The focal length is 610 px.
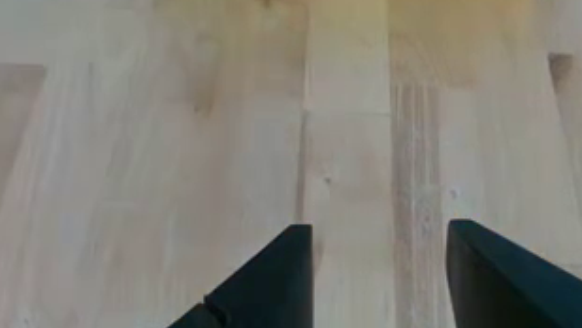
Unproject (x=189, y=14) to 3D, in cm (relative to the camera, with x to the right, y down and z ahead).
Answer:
(-5.9, -8.8, 35.8)

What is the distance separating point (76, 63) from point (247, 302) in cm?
29.6

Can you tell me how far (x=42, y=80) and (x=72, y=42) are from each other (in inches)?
1.13

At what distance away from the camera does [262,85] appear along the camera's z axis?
33.3cm

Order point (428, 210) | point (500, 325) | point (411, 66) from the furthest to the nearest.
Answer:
point (411, 66) → point (428, 210) → point (500, 325)

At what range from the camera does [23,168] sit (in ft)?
1.006

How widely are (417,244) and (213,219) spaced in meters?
0.097

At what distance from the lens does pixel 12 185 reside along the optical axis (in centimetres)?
30.2

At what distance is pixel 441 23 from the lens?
35.7 cm

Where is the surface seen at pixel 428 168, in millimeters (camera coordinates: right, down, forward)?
(70, 2, 309)

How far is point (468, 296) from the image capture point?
0.094 meters

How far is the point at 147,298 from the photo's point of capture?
10.83 inches

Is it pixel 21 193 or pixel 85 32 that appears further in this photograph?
pixel 85 32

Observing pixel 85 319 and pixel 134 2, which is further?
pixel 134 2

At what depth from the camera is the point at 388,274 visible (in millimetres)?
281

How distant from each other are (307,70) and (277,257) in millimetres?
257

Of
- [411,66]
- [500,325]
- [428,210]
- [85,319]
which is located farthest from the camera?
[411,66]

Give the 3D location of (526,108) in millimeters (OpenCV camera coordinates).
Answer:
(129, -31, 328)

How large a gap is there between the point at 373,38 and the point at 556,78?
4.19 inches

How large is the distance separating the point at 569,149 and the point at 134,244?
0.225 m

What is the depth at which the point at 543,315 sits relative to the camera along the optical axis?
6.9 cm

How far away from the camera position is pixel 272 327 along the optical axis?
6.9cm
